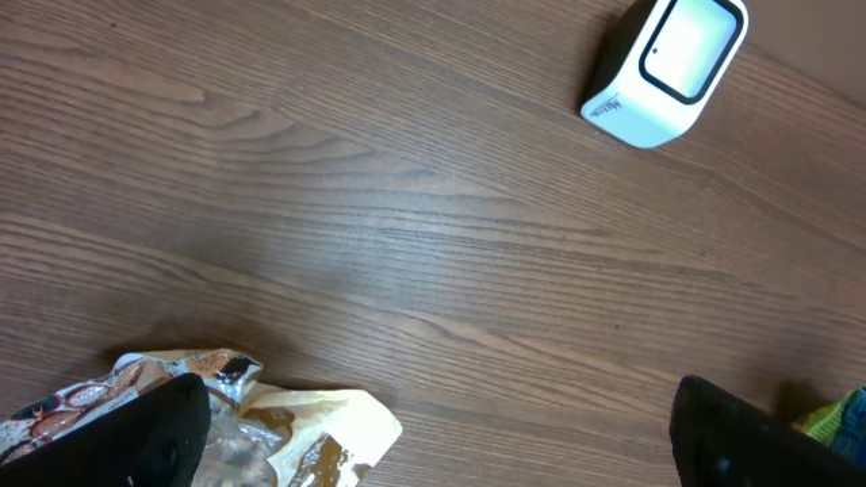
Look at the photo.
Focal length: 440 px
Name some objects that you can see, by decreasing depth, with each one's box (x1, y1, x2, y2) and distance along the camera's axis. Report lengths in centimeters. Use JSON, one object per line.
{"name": "white plastic box", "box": [580, 0, 748, 149], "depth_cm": 36.6}
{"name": "crumpled plastic snack bag", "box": [0, 349, 402, 487], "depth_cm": 28.5}

